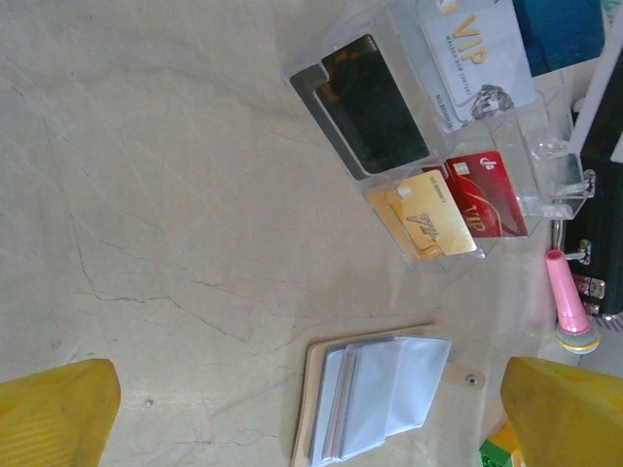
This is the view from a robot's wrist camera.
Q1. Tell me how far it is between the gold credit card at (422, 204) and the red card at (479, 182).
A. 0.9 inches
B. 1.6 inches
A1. B.

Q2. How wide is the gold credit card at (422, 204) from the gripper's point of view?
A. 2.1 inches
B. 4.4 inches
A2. A.

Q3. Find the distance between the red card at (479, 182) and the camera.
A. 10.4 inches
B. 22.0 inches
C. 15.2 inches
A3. A.

